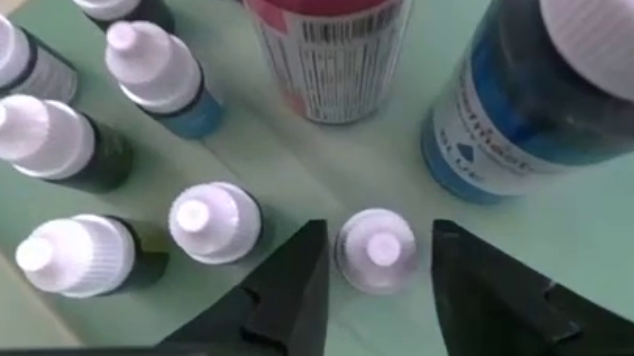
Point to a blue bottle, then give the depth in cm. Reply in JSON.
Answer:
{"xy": [592, 42], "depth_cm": 5.7}

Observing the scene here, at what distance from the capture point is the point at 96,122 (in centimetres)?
13.1

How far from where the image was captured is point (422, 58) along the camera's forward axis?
0.151m

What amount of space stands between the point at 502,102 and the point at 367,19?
26 millimetres

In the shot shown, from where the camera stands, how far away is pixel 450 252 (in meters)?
0.087

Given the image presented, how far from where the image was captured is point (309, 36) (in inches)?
3.48

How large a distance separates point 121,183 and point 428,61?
3.84 inches

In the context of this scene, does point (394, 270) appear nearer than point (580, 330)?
No

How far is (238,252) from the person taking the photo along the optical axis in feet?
0.370

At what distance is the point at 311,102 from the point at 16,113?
6.5 centimetres

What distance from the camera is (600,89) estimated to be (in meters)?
0.062

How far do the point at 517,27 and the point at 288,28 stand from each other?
0.127 feet

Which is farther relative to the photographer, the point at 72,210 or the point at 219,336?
the point at 72,210

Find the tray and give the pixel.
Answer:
(578, 278)

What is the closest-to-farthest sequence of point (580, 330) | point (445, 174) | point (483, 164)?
point (580, 330) < point (483, 164) < point (445, 174)

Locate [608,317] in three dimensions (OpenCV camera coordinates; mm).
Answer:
(37, 18, 63)

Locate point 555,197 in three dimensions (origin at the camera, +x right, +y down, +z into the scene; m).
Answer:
(0.068, 0.005, 0.142)

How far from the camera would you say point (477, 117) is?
9.0cm

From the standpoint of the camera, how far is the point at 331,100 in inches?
4.88
